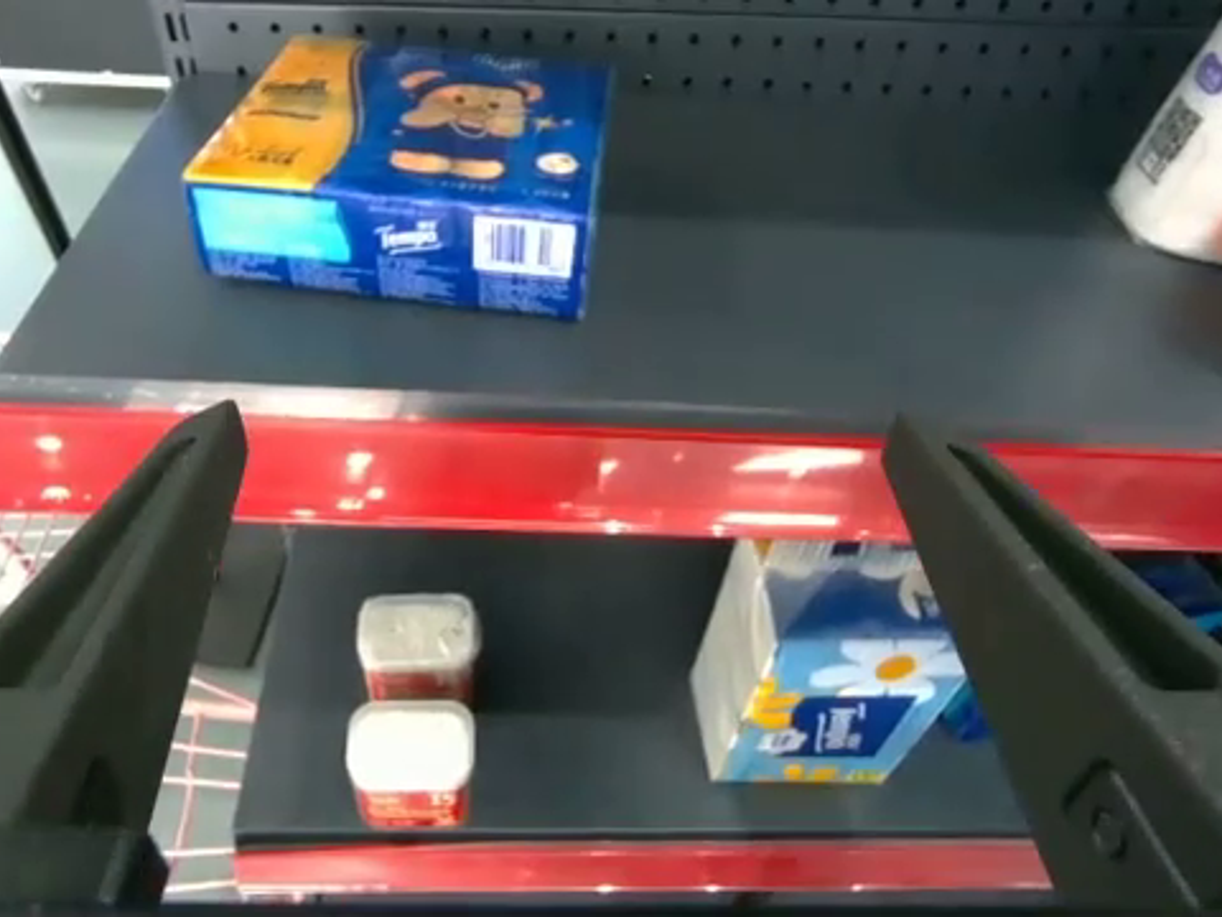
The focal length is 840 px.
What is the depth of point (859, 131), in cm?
49.4
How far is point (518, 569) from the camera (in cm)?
78.2
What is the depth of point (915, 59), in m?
0.508
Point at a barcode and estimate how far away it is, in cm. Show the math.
Position in the image: (515, 250)
Endpoints: (472, 243), (574, 251)
Size in pixels = √((574 − 472)² + (251 − 243)²) = 102 px
Physical size ≈ 3.9 cm
Distance from the camera = focal length × physical size ÷ size in pixels = 840 × 3.9 ÷ 102 = 32.1 cm
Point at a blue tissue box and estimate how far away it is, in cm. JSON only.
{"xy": [395, 166], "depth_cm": 33.0}
